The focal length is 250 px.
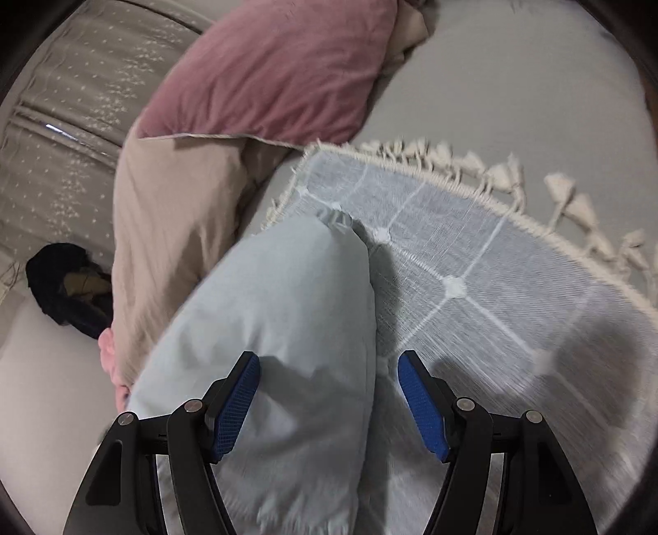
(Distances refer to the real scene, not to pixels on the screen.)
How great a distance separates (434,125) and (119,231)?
710 mm

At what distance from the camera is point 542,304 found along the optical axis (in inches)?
4.39

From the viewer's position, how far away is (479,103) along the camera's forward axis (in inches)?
7.02

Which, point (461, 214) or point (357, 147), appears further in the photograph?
point (357, 147)

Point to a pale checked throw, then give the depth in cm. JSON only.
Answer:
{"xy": [473, 255], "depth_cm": 15.7}

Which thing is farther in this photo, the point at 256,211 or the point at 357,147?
the point at 256,211

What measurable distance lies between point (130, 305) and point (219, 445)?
0.673 m

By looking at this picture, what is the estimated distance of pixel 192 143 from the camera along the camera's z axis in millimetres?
329

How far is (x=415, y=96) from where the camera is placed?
24.3 centimetres

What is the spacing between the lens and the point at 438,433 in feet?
0.217

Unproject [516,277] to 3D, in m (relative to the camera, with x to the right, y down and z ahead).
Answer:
(0.122, -0.006, 0.131)

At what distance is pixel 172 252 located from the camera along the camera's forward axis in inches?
15.93

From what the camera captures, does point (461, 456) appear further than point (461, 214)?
No

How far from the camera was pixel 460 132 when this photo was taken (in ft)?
0.619

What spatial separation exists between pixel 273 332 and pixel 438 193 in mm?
171

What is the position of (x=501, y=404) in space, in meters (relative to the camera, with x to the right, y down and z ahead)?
(0.101, 0.068, 0.110)

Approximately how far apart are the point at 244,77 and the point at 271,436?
1.229 feet

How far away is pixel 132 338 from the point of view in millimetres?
541
